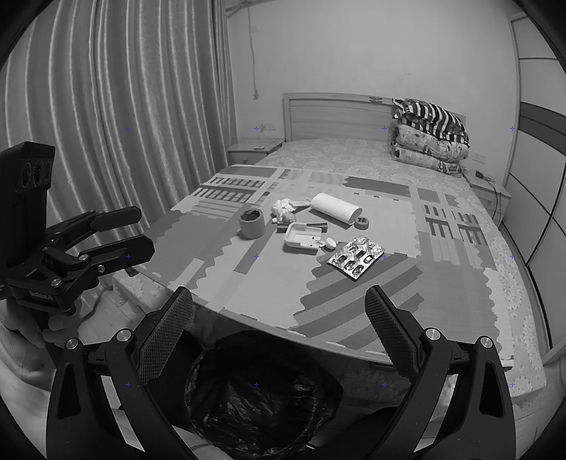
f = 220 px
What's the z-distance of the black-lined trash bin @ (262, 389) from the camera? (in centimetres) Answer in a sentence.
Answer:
Measured from the camera, the black-lined trash bin @ (262, 389) is 39 centimetres away.
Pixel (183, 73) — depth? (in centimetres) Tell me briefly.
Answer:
The distance from the camera to pixel (183, 73) is 132 centimetres.
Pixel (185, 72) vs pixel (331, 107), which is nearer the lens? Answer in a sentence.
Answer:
For pixel (185, 72) versus pixel (331, 107), closer to the camera is pixel (185, 72).
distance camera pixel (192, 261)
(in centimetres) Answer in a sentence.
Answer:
In this image, the depth of pixel (192, 261) is roughly 38 centimetres.
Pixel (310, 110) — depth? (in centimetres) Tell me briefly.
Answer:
The depth of pixel (310, 110) is 190 centimetres.
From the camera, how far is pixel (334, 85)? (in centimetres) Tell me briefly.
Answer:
By my estimate, pixel (334, 85) is 165 centimetres from the camera.
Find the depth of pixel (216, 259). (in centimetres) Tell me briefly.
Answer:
The camera is separated from pixel (216, 259) by 38 centimetres.
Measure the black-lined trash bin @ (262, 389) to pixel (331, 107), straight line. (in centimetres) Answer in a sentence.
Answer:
The real-world distance between the black-lined trash bin @ (262, 389) and pixel (331, 107) is approximately 215 centimetres.
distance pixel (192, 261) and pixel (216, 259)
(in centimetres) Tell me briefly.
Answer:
The distance from pixel (192, 261) to pixel (216, 259) is 5 centimetres.
